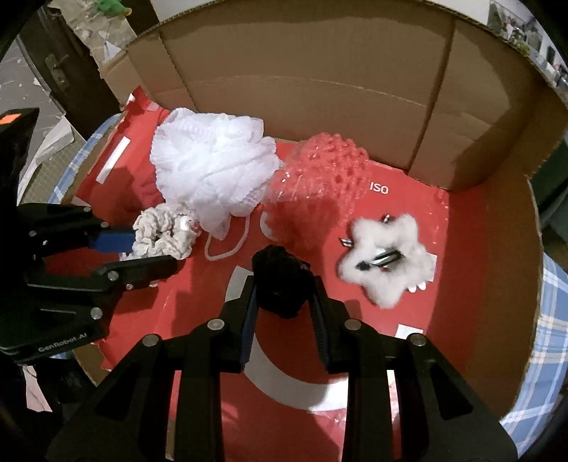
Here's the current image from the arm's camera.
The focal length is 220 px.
- What's the range from the camera to the black fuzzy scrunchie at pixel (280, 281) in centimeters? Roughly is fine.
- Depth: 10 cm.
- What's the range from the camera to the spot at (375, 275) in centimeters? Roughly is fine.
- Depth: 12 cm.
- What's the range from the camera to the white fluffy star clip at pixel (387, 259) in centimeters? Roughly is fine.
- Depth: 13 cm.
- What's the range from the camera to the spot at (388, 340) in centimeters? Roughly is fine.
- Depth: 7 cm.
- What's the range from the camera to the spot at (447, 346) in centimeters? Roughly is fine.
- Depth: 9 cm.
- What's the range from the camera to the spot at (442, 207) in centimeters? Roughly is fine.
- Depth: 14 cm.
